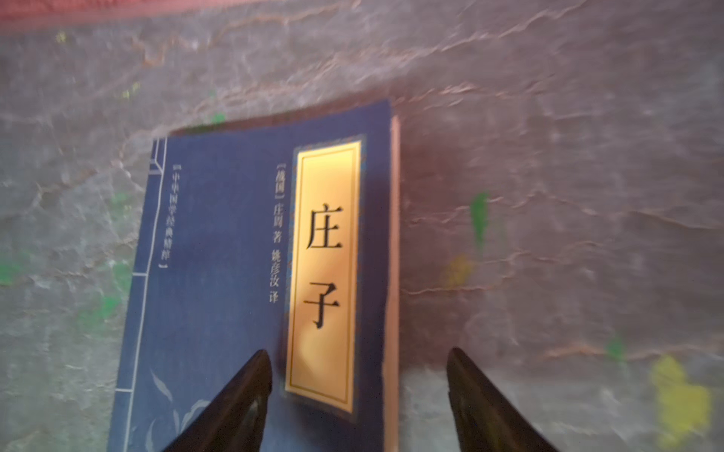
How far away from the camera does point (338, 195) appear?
0.342ft

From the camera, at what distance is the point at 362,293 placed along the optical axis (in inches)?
3.69

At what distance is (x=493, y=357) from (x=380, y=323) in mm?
64

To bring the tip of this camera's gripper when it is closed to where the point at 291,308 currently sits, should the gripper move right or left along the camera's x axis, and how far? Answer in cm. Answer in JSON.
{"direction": "left", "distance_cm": 2.8}

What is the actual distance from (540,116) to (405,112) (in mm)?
68

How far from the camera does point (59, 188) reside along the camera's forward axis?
0.497 feet

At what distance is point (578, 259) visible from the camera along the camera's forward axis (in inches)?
4.60

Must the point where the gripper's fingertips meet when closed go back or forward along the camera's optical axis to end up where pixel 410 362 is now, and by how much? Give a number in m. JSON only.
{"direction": "forward", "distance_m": 0.023}

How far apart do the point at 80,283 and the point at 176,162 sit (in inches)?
3.36

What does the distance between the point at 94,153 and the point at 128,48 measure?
0.216 ft

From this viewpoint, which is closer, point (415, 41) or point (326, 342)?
point (326, 342)

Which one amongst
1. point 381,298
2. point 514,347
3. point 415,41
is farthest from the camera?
point 415,41

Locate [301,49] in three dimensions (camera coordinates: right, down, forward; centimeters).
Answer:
(-3.2, -9.4, 14.7)

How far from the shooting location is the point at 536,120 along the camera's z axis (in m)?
0.128

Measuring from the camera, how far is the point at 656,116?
4.81 inches

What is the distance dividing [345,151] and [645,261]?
0.464ft

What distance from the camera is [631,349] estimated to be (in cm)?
11.0

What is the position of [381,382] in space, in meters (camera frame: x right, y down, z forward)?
(0.008, 0.051, 0.086)

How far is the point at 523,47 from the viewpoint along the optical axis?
13.4cm

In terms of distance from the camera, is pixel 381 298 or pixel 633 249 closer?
pixel 381 298

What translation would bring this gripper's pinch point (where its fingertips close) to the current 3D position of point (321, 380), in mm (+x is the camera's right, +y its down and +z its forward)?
(-14, 5, 0)

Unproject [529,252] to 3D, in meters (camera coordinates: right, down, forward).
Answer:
(0.081, 0.013, 0.119)

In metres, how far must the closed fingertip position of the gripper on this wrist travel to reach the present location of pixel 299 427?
0.031

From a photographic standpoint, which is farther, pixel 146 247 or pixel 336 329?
pixel 146 247

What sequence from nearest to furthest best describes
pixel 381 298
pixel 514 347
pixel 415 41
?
pixel 381 298 < pixel 514 347 < pixel 415 41

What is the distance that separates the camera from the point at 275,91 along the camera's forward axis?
146 millimetres

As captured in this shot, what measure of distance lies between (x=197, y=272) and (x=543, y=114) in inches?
7.34
